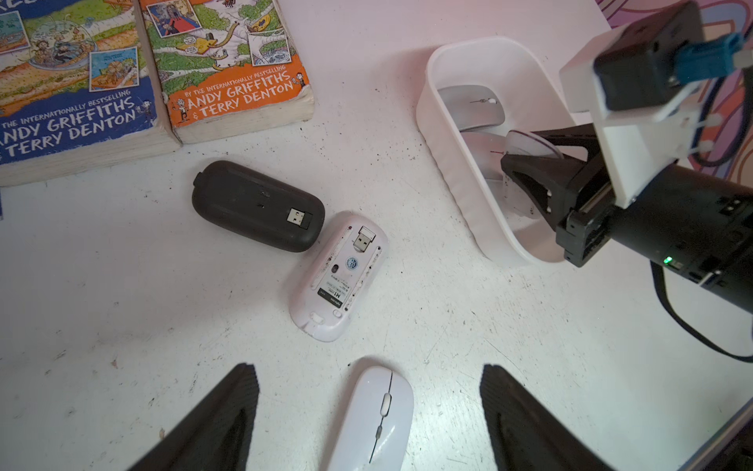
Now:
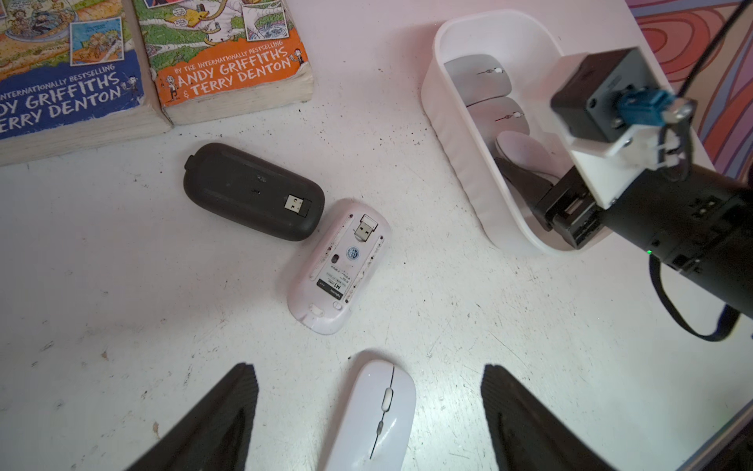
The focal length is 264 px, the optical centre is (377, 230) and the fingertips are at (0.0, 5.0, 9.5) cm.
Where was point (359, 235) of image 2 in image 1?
[357, 246]
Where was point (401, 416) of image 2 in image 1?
[399, 421]
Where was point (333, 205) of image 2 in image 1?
[333, 217]
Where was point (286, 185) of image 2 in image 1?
[288, 200]
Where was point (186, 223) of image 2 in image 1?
[193, 236]
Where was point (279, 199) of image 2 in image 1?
[282, 212]
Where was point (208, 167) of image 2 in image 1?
[215, 183]
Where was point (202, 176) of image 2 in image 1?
[210, 192]
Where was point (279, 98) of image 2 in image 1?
[282, 118]
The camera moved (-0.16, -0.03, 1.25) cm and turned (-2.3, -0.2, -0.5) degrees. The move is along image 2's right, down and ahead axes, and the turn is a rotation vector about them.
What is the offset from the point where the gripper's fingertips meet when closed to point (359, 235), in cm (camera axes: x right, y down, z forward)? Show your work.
In image 1: (357, 246)
Lens distortion: small
Corrected for the turn = (357, 246) rotated by (2.3, 0.2, 0.5) degrees = (358, 235)
Disparity in x = 358 - 359 = -1 px, too small to triangulate
Estimated depth: about 23.4 cm
Right of the camera = (x - centre x) * depth / focal length = (359 - 377) * 23.4 / 264 = -1.6 cm
Down from the camera = (y - centre y) * depth / focal length = (235 - 230) * 23.4 / 264 = 0.4 cm
Offset = (right, down, depth) - fingertips = (-1.6, 0.4, 23.4) - (0.0, 5.0, 9.5) = (-1.6, -4.6, 13.9) cm
Between the fingers? no
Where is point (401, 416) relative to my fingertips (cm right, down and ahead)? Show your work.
In image 1: (399, 421)
Lens distortion: small, but non-square pixels can throw off triangulation
Estimated depth: about 20.9 cm
Right of the camera: about 1.9 cm
Down from the camera: about 13.8 cm
Offset = (right, down, depth) - fingertips = (1.9, 13.8, 20.9) - (0.0, 5.0, 9.5) = (1.9, 8.8, 11.4) cm
Between the fingers? no
